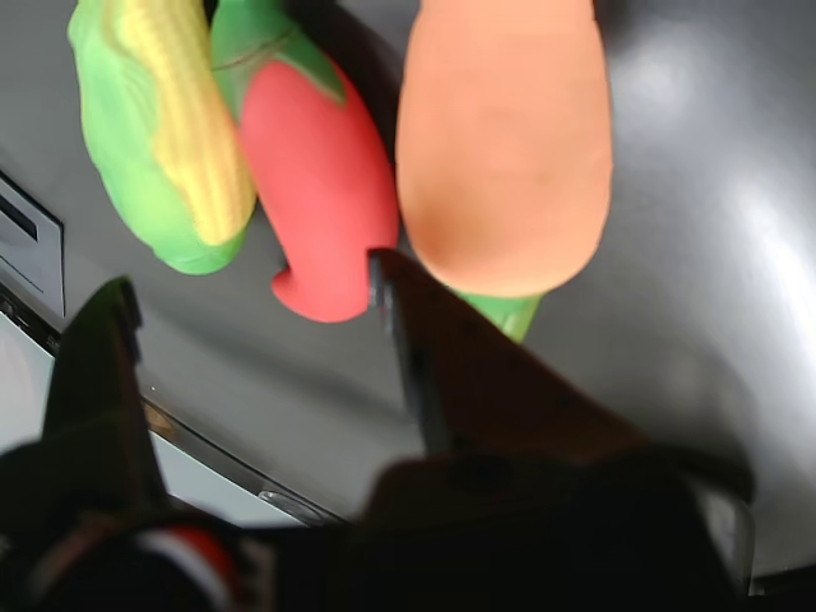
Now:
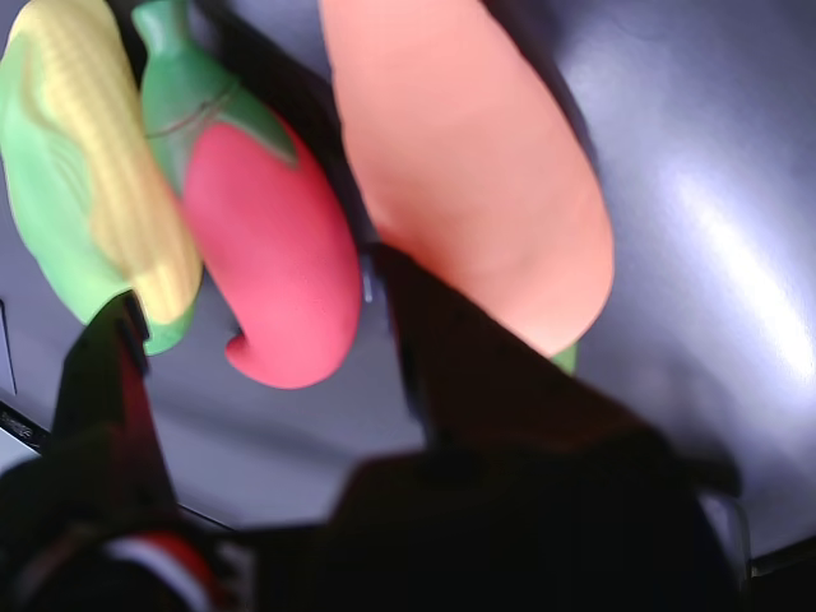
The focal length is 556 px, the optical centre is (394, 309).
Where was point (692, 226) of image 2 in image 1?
[714, 207]
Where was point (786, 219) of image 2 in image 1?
[807, 214]
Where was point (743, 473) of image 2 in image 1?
[758, 479]
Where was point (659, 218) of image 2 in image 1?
[682, 195]
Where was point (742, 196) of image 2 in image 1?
[764, 184]
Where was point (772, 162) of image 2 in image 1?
[794, 153]
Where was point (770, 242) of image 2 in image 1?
[791, 235]
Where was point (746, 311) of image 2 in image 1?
[766, 304]
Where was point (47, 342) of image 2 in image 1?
[101, 265]
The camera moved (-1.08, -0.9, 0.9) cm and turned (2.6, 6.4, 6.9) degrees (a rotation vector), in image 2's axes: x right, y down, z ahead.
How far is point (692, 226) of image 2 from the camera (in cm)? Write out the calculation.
Same point in image 1: (714, 207)
Lens distortion: too large to triangulate
Depth ≈ 12.8 cm
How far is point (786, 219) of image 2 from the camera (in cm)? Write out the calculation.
Same point in image 1: (807, 214)
Lens distortion: too large to triangulate
Depth ≈ 11.7 cm
